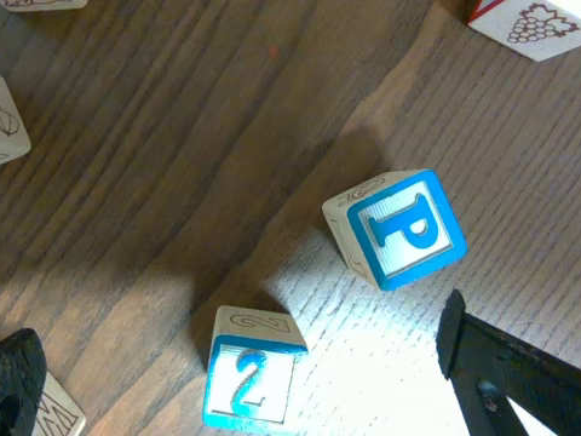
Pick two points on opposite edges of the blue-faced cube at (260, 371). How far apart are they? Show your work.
True size ≈ 2.6 cm
Endpoints: (209, 364), (292, 376)
Size in the image = √((292 - 209)² + (376 - 364)²) = 84 px
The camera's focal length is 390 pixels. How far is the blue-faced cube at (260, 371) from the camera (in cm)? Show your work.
Depth = focal length × true size / size in the image = 390 × 2.6 / 84 = 12.1 cm
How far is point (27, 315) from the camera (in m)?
0.149
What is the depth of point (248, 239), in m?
0.149
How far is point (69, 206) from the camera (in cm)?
14.7
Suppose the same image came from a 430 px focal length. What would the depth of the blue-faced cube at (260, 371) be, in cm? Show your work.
Depth = focal length × true size / size in the image = 430 × 2.6 / 84 = 13.3 cm
